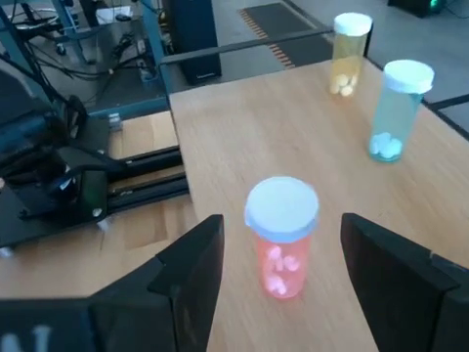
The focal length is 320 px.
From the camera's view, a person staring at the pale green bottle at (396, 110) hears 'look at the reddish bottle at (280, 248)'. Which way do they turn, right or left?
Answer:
left
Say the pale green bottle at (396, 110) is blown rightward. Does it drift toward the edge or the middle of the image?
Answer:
the edge
